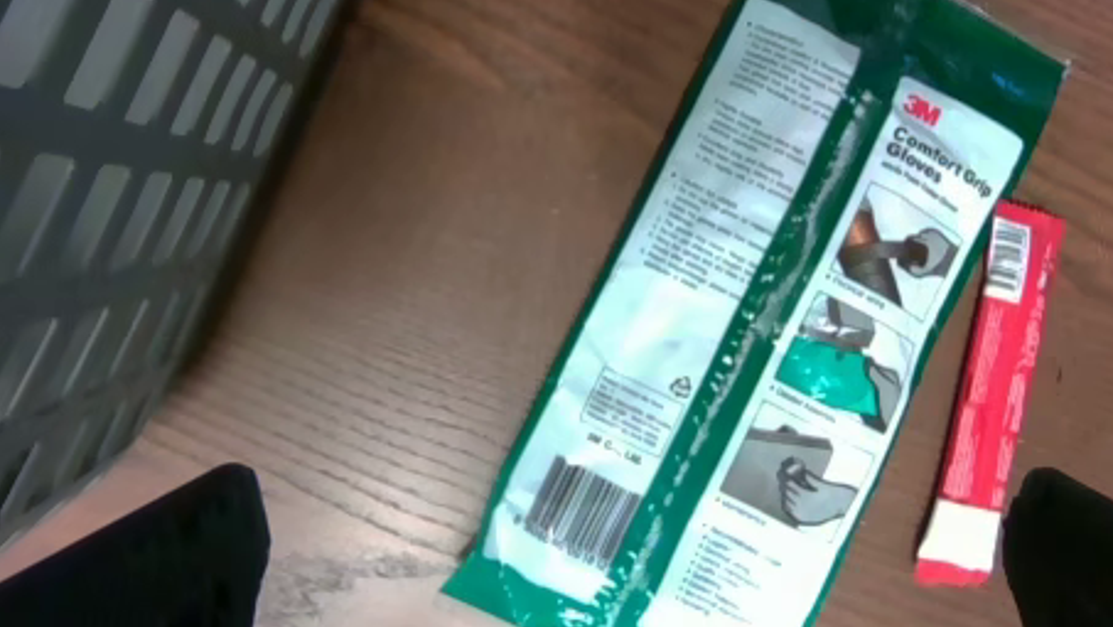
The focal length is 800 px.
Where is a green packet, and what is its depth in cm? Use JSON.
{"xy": [686, 478], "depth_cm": 30.5}
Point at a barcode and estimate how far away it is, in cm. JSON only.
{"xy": [583, 510], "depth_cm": 30.1}
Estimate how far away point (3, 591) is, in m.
0.064
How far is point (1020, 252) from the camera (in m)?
0.324
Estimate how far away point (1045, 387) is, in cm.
33.0
